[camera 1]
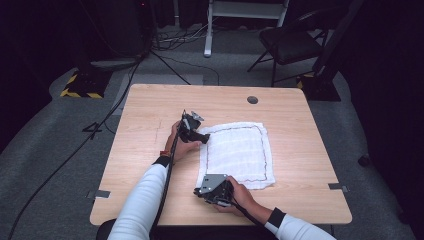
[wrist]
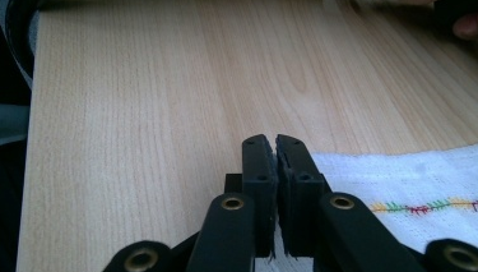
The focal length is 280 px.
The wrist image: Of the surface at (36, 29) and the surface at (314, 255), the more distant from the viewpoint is the surface at (36, 29).
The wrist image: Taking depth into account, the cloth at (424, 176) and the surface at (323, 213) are 91 mm apart.
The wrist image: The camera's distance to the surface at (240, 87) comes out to 140 mm.
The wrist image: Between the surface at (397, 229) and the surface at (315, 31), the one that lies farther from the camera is the surface at (315, 31).
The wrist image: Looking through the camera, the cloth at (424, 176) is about 127 mm away.
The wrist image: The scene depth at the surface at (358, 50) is 162 mm.
